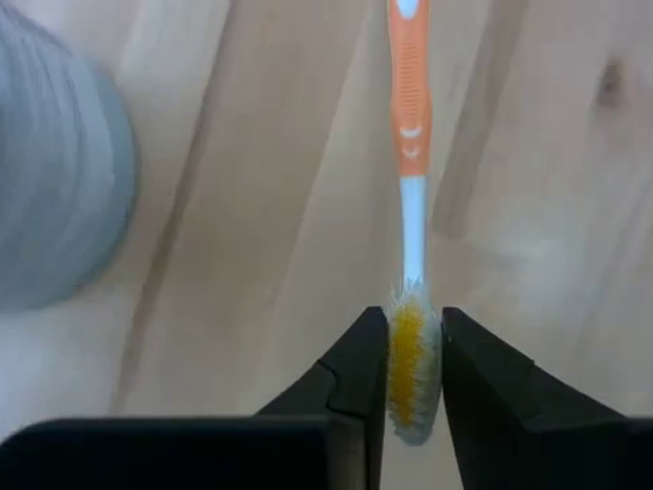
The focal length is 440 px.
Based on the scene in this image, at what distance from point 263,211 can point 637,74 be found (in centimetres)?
13.9

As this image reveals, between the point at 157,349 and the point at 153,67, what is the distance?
0.343 ft

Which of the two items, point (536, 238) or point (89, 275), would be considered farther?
point (89, 275)

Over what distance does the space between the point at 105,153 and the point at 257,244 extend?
0.189ft

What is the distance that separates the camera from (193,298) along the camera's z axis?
6.40 inches

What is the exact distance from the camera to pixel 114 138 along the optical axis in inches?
6.30

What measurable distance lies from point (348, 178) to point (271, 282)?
4.6 cm

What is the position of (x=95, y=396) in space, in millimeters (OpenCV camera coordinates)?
(-82, 55, 166)

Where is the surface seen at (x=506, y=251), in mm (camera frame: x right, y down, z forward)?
(61, 2, 144)

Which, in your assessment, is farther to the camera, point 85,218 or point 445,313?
point 85,218

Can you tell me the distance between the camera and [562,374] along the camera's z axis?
13.8 cm

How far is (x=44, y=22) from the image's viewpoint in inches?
7.20

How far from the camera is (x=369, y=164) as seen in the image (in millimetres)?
155

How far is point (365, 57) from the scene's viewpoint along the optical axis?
159 millimetres

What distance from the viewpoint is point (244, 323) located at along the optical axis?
159mm

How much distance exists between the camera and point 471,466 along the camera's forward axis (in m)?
0.075

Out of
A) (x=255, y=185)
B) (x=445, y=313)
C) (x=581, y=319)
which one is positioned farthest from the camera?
(x=255, y=185)
